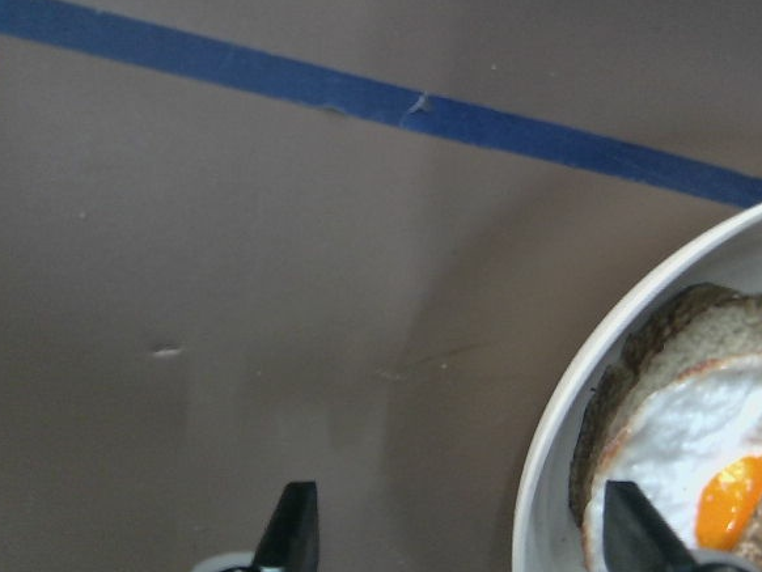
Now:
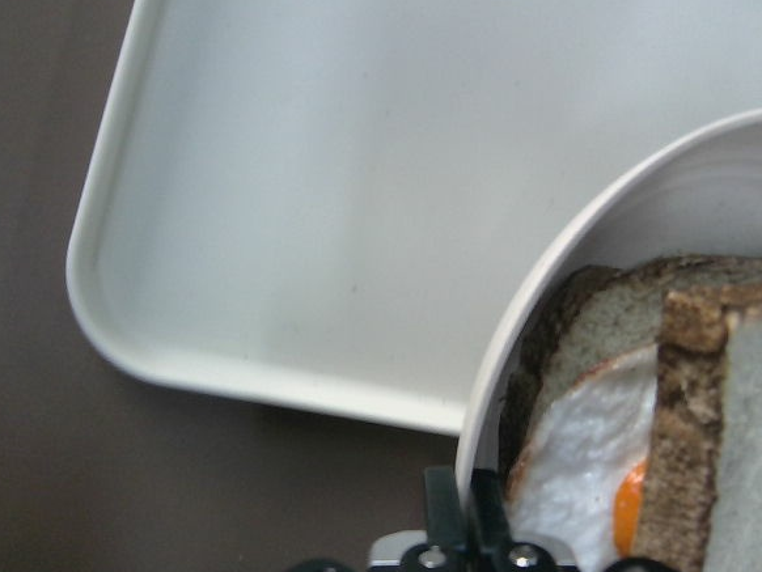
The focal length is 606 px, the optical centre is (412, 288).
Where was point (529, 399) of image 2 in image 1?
moved
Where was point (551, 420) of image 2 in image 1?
moved
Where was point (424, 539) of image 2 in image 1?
on the gripper
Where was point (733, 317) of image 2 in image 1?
out of view
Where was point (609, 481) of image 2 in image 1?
moved
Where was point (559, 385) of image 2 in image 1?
moved
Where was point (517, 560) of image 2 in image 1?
on the gripper
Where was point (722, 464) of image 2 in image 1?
out of view
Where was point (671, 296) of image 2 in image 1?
moved
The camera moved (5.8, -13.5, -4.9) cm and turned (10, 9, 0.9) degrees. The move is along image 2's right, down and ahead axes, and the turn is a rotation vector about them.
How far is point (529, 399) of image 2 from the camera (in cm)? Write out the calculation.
In image 1: it moved, so can't triangulate
Depth by eye ≈ 17.2 cm
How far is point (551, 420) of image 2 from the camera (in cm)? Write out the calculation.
In image 1: it moved, so can't triangulate
Depth by eye ≈ 16.6 cm
